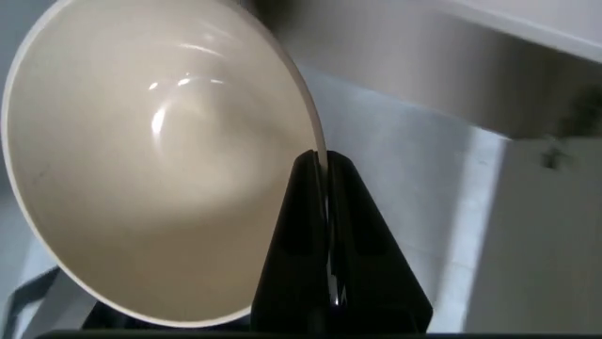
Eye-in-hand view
Operator: Looking at this photo, what's the depth of the spot at [508, 87] in mm?
Robot: 440 millimetres
Operator: What is the distance between the camera and the spot at [456, 311] in mm?
Robot: 622 millimetres
Operator: From this vantage point, how far off is the spot at [228, 249] in mm?
Robot: 182 millimetres
Operator: How much distance separates the camera from the spot at [215, 269] in mm?
Robot: 175 millimetres
Operator: Find the distance between the spot at [251, 168] and the camera. Answer in mm.
Robot: 189 millimetres
Operator: If you measured straight from the spot at [359, 29] to the spot at [251, 168] with a ruler, what would you get in mm?
Robot: 352 millimetres
Operator: Which one is less deep in the scene, the spot at [566, 177] or the spot at [359, 29]?
Robot: the spot at [566, 177]
Operator: How far from the spot at [215, 269] is the spot at [228, 249] in mm?
Robot: 13 millimetres
